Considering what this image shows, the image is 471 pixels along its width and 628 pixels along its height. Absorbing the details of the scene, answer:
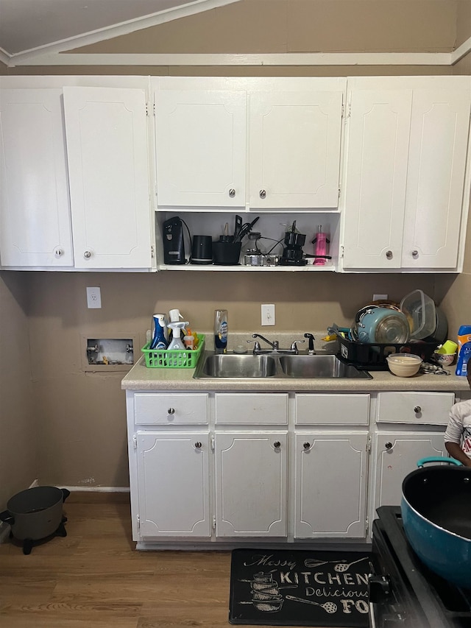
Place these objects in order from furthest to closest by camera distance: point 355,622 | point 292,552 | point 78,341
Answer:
point 78,341 > point 292,552 > point 355,622

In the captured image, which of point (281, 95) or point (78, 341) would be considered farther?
point (78, 341)

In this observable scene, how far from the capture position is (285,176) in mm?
2182

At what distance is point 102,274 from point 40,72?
115 cm

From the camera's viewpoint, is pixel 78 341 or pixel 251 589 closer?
pixel 251 589

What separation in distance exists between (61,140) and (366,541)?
252 centimetres

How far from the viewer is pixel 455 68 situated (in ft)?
7.75

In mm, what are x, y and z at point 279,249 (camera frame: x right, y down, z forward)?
(254, -372, 2551)

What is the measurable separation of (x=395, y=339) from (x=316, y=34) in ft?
5.54

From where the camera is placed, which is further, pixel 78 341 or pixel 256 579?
pixel 78 341

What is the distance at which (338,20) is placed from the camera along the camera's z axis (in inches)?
93.0

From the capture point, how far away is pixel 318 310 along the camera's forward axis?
8.57 feet

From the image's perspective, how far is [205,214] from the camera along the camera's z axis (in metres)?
2.51

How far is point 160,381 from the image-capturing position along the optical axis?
2078mm

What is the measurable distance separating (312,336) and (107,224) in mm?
1284

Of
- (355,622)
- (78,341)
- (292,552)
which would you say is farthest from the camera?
(78,341)

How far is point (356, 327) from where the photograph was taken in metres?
2.43

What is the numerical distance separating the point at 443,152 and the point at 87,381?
2.34m

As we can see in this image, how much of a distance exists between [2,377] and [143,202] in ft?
3.98

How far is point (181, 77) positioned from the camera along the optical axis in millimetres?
2123

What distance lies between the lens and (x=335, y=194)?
220 centimetres

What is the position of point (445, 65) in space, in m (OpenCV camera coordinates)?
(1.14, -1.35, 2.39)

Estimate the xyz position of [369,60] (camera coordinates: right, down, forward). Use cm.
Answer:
(73, -138, 239)
